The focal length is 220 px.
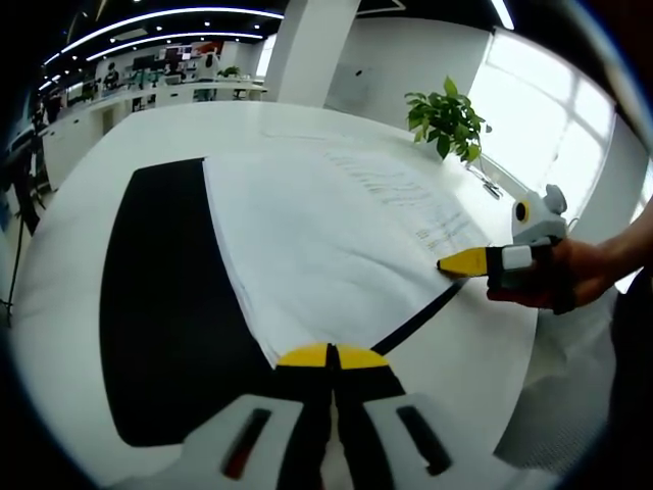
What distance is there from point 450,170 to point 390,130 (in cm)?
50.9

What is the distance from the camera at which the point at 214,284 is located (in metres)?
0.13

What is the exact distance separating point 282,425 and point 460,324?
0.603ft

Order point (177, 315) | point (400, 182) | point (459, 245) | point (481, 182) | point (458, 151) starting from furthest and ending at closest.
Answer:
1. point (481, 182)
2. point (458, 151)
3. point (400, 182)
4. point (459, 245)
5. point (177, 315)

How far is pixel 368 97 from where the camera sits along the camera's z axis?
258.3cm

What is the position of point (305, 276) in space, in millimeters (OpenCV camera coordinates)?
(-18, 23, 156)

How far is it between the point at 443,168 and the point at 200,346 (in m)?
0.84

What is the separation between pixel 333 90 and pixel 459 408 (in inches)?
156.08

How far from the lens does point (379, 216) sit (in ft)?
0.79

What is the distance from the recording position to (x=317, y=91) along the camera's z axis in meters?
2.40

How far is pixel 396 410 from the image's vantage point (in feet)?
0.16

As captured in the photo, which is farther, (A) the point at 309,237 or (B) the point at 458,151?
(B) the point at 458,151

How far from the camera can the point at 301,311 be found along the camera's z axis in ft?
0.44

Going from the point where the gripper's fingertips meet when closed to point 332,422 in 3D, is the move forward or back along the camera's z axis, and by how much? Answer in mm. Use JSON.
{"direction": "back", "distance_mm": 22}

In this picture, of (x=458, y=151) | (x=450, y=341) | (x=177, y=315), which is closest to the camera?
(x=177, y=315)

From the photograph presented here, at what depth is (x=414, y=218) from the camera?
0.868ft

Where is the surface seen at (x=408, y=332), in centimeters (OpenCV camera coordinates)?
(6.0, 6.7, 14.8)

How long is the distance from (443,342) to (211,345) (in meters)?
0.17

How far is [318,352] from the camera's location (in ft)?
0.30

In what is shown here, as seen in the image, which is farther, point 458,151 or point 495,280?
point 458,151

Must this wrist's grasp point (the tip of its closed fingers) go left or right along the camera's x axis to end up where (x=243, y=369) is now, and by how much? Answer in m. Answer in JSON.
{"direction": "left", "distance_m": 0.052}

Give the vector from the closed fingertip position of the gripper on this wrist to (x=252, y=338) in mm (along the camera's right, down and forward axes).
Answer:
(-49, -3, -1)

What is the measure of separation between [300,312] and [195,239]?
0.11 metres

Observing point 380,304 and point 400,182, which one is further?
point 400,182

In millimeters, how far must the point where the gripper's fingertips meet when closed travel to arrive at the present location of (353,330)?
22

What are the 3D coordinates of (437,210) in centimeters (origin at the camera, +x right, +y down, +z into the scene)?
(17.1, -5.5, 31.0)

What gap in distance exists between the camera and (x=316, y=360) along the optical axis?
0.271 ft
